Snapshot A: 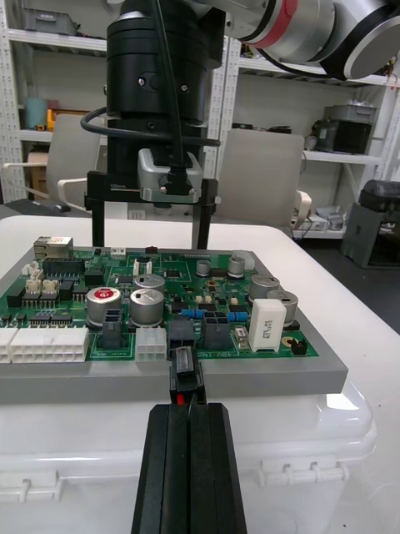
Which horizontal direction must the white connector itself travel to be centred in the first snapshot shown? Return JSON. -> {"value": "right"}
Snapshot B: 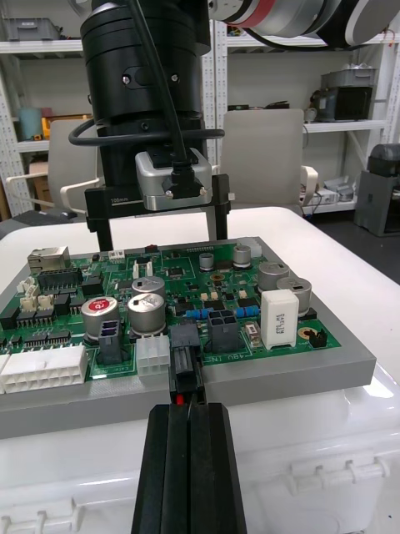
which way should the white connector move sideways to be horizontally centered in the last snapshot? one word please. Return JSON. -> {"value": "right"}
